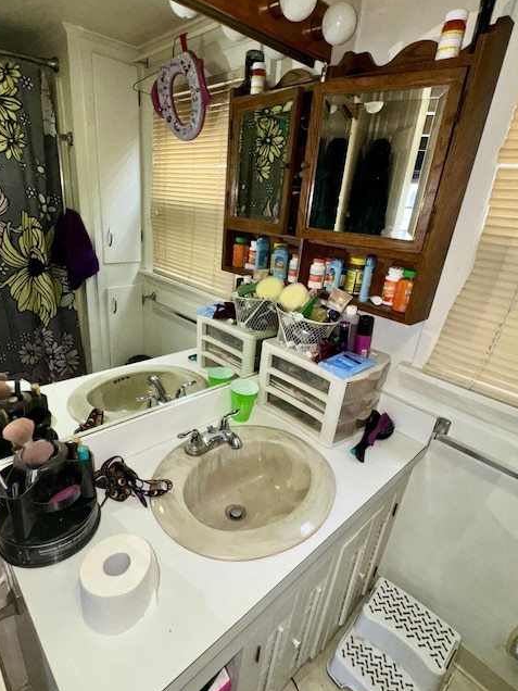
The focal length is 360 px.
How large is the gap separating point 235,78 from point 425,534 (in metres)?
1.57

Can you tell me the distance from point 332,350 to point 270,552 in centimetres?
58

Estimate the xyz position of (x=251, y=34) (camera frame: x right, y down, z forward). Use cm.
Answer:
(-2, -77, 90)

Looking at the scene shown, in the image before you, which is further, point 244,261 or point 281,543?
point 244,261

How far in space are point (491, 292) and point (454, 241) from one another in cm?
17

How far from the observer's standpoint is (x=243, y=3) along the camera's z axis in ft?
2.77

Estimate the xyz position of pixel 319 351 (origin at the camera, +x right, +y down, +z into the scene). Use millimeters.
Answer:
(176, 19, 1095)

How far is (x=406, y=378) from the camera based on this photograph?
1218mm

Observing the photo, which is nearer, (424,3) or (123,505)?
(123,505)

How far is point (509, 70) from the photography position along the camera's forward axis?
2.96ft

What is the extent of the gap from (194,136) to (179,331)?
1.82 ft

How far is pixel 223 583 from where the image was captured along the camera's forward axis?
687 mm

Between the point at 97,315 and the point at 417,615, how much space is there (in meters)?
1.38

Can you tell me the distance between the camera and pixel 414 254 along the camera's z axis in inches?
38.1

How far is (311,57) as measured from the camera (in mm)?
1036

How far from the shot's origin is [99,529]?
754 mm

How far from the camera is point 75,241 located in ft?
2.57

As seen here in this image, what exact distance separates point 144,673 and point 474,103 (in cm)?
130

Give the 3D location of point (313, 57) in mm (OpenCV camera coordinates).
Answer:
(147, -816, 1038)

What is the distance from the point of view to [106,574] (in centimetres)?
58

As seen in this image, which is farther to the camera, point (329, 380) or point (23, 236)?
point (329, 380)
